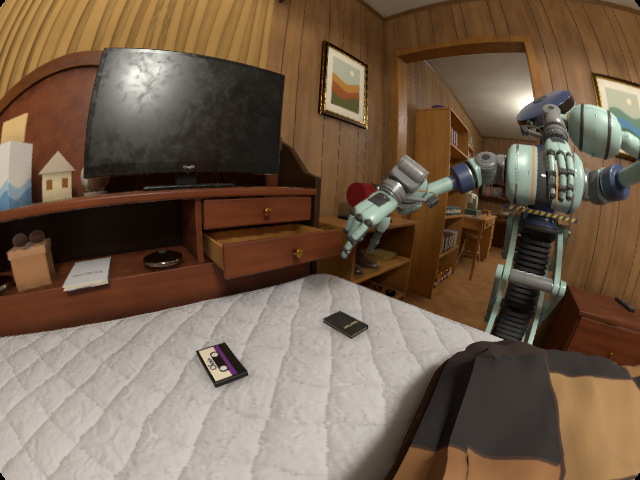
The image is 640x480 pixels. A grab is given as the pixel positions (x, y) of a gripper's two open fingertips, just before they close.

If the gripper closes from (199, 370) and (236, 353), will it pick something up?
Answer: Yes

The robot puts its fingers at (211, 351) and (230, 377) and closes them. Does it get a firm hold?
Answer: No

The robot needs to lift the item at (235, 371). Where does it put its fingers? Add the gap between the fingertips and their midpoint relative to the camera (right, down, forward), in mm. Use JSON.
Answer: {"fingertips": [[199, 371], [241, 357]], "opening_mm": 86, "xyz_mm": [-178, 224, 363]}

